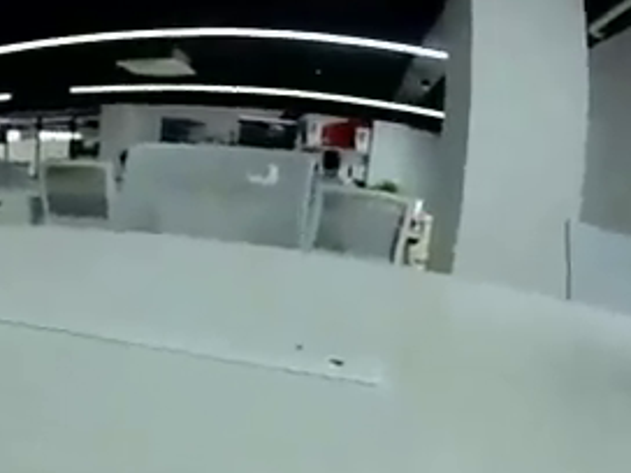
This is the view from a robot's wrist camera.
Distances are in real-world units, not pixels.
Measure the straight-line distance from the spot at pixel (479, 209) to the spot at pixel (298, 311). Around 2225 mm, point to point.
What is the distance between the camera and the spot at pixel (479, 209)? I'd say 2467 mm.
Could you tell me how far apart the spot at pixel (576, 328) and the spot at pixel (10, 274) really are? 683 mm or so.
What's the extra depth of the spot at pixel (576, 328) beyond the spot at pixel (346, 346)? By about 230 mm.
